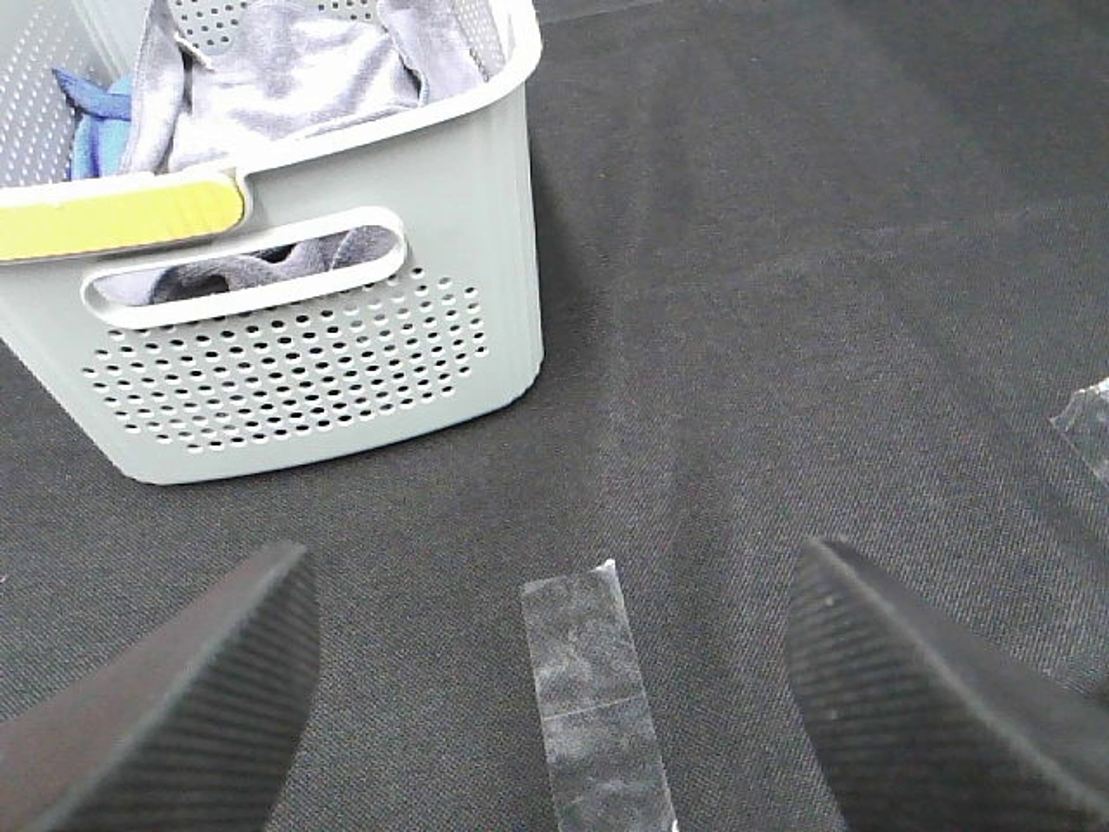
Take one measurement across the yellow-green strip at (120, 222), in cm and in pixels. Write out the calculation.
True size ≈ 2.0 cm
Endpoints: (117, 192), (124, 247)
Apparent size = √((124 − 117)² + (247 − 192)²) = 55 px
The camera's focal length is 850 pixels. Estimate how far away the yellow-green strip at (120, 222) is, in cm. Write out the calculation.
Depth = focal length × true size / apparent size = 850 × 2.0 / 55 = 30.9 cm
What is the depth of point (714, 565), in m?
0.39
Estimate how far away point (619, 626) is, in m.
0.38
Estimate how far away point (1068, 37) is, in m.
0.65
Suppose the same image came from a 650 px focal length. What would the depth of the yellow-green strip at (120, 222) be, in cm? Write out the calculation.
Depth = focal length × true size / apparent size = 650 × 2.0 / 55 = 23.6 cm
